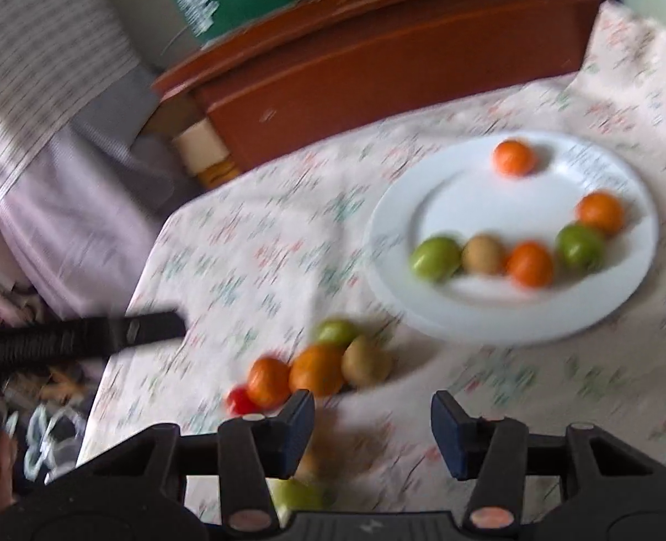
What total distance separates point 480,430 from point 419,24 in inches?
14.46

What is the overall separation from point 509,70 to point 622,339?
0.30 m

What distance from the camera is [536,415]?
182 mm

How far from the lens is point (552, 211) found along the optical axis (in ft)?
0.86

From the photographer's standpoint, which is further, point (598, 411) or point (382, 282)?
point (382, 282)

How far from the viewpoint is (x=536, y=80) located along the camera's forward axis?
35.7cm

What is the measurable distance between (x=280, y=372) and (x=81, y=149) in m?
0.51

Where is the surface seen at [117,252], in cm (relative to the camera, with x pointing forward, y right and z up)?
(63.2, -36.7, 3.7)

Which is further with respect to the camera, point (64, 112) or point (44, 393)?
point (44, 393)

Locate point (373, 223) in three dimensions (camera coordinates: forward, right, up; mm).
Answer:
(312, 31, 36)

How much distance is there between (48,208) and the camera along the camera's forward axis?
1.805 feet

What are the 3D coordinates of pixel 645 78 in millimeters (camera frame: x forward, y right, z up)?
(264, 277, 185)

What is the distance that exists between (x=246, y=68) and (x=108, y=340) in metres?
0.33

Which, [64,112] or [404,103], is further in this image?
[64,112]

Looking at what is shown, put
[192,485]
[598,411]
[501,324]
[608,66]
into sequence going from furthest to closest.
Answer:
[608,66]
[192,485]
[501,324]
[598,411]

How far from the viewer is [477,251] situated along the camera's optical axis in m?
0.24

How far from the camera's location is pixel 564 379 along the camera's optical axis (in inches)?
7.36

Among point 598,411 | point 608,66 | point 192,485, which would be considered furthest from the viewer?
point 608,66

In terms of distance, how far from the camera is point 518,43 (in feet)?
1.09

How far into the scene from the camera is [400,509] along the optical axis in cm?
18.1

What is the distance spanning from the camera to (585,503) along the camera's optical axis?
0.05 m

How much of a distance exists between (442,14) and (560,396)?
338 mm

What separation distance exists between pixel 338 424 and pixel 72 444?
0.62 meters
